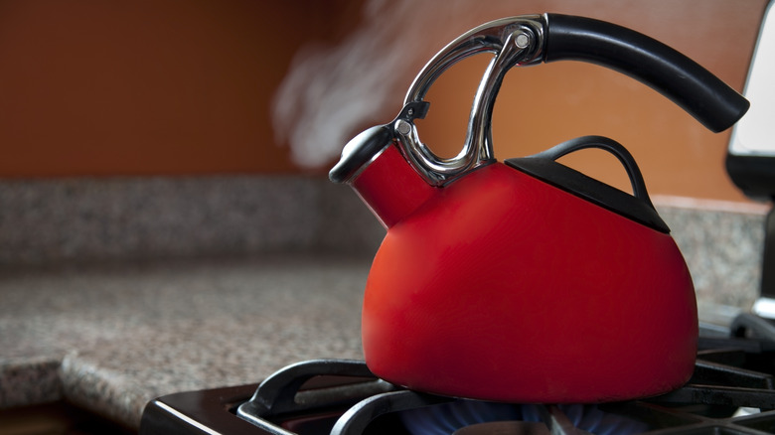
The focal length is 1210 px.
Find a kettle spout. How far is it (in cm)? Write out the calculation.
Pixel: (382, 175)
Opposite edges: (351, 140), (412, 211)
Size in pixels = √((412 - 351)² + (211 - 140)²) = 94 px
Real size ≈ 5.7 cm
Distance = focal length · real size / size in pixels = 1210 · 5.7 / 94 = 73.4 cm
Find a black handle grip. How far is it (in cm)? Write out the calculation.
Pixel: (647, 66)
Opposite edges: (547, 20), (744, 111)
Size in pixels = √((744 - 547)² + (111 - 20)²) = 217 px
Real size ≈ 13.1 cm
Distance = focal length · real size / size in pixels = 1210 · 13.1 / 217 = 73.0 cm
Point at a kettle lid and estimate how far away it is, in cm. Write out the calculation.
Pixel: (593, 186)
Opposite edges: (506, 160), (669, 227)
Size in pixels = √((669 - 506)² + (227 - 160)²) = 176 px
Real size ≈ 10.5 cm
Distance = focal length · real size / size in pixels = 1210 · 10.5 / 176 = 72.2 cm
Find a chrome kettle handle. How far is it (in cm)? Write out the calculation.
Pixel: (558, 47)
Opposite edges: (406, 97), (743, 97)
Size in pixels = 743 - 406 = 337 px
Real size ≈ 20.4 cm
Distance = focal length · real size / size in pixels = 1210 · 20.4 / 337 = 73.2 cm
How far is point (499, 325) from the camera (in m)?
0.687
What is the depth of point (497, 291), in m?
0.687
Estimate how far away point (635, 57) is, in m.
0.729
